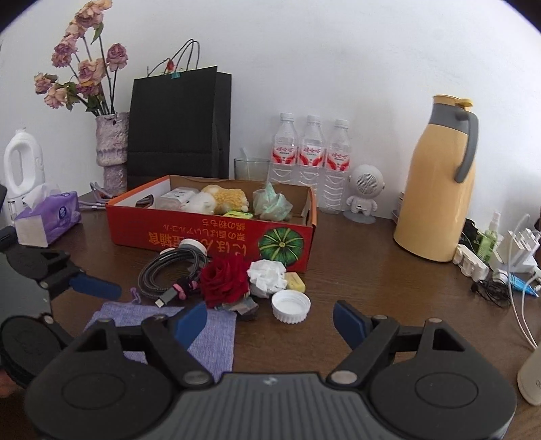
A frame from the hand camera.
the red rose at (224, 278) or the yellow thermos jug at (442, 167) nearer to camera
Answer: The red rose.
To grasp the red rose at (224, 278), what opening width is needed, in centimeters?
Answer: Approx. 5.1cm.
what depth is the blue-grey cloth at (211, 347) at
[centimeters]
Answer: Approx. 20.5cm.
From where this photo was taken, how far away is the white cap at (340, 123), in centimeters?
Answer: Approx. 51.1cm.
